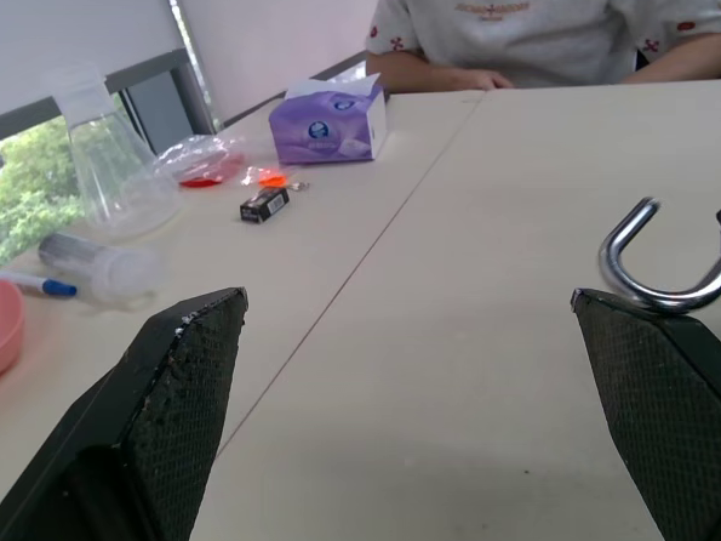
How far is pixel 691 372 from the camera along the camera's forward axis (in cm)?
6.5

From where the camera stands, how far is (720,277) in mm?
92

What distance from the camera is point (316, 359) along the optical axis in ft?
0.948

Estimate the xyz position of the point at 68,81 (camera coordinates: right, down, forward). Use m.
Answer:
(-0.270, -0.175, 0.438)

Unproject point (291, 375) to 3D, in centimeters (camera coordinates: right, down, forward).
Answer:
(-4.1, 6.2, 28.4)

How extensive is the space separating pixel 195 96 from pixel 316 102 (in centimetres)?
55.2

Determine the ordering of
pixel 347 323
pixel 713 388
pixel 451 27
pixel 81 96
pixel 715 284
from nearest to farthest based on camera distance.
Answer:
pixel 713 388, pixel 715 284, pixel 347 323, pixel 81 96, pixel 451 27

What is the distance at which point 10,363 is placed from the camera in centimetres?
35.7

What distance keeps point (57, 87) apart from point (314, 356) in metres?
0.358

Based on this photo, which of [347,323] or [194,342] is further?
[347,323]

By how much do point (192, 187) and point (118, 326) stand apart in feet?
0.811

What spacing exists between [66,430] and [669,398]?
0.083m

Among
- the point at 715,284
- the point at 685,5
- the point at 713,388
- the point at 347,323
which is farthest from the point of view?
the point at 685,5

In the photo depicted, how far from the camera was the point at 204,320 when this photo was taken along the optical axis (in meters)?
0.080

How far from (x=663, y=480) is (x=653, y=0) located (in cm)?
80.2

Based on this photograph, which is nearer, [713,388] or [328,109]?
[713,388]

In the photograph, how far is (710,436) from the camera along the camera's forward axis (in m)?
0.062

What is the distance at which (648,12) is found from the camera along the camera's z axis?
0.668 m

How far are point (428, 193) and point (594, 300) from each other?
35.4 cm

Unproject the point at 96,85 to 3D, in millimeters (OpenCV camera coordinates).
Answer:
(-253, -178, 454)

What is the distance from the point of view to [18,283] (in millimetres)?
430

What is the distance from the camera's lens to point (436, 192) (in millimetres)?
436

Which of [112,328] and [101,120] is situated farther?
[101,120]
